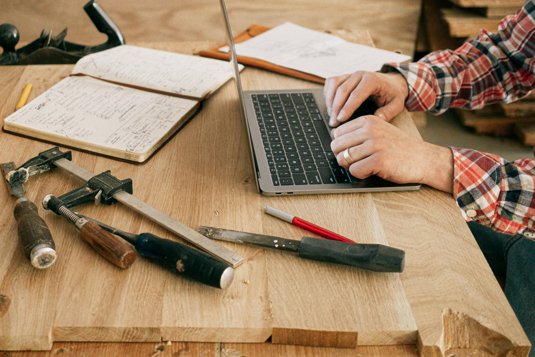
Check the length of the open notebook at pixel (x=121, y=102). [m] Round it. At its longest, the open notebook at pixel (x=121, y=102) measures roughly 0.37 meters.
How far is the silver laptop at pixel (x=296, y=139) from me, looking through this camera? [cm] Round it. The range from the camera to the silver laptop at pixel (x=296, y=139) is 91 centimeters.
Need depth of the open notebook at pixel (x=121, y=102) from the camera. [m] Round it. The z-distance from the camera to the open notebook at pixel (x=121, y=102) is 1.02 meters.
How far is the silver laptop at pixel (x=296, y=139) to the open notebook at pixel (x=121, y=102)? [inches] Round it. A straight line from the silver laptop at pixel (x=296, y=139) to the open notebook at pixel (x=121, y=102) would be 11 inches long.
